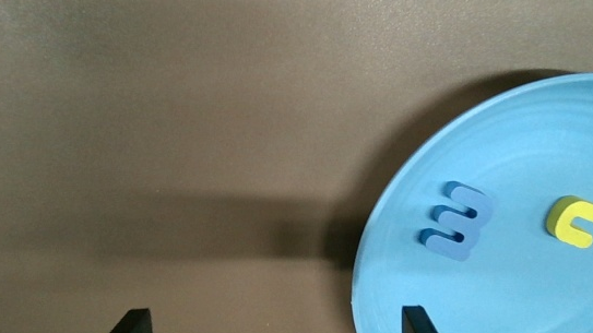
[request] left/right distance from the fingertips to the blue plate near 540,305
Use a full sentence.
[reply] Seen from the wrist camera, the blue plate near 540,305 is offset from the fingertips by 0.140 meters right.
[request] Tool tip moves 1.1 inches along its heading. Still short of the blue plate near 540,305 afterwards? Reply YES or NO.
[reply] YES
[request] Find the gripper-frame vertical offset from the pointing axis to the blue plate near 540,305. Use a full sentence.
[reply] For the arm to point straight at the blue plate near 540,305, its up/down shift in the gripper's own frame is 0.028 meters down.
